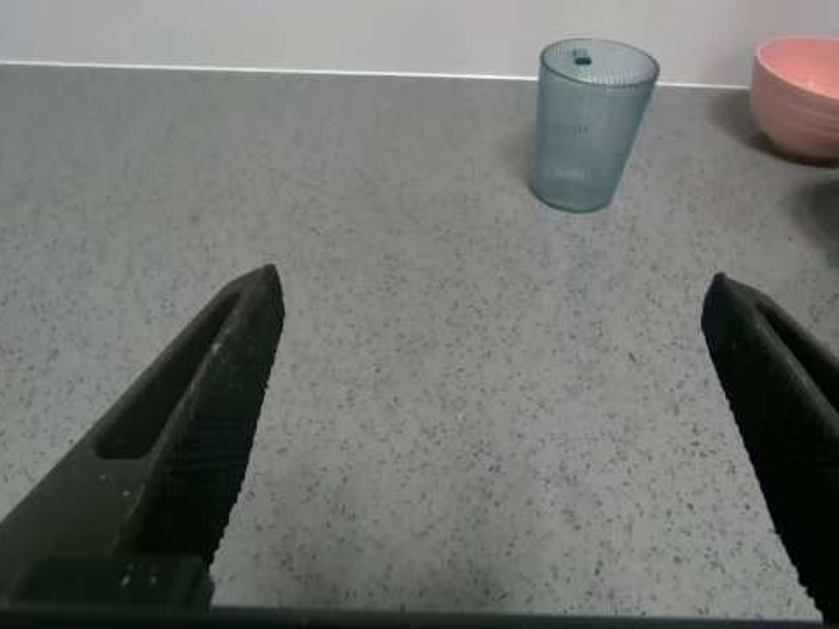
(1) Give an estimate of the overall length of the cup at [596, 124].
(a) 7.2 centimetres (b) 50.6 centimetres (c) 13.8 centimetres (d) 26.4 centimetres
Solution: c
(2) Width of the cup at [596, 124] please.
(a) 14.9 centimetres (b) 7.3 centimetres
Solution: b
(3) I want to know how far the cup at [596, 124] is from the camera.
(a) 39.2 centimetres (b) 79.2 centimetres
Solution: a
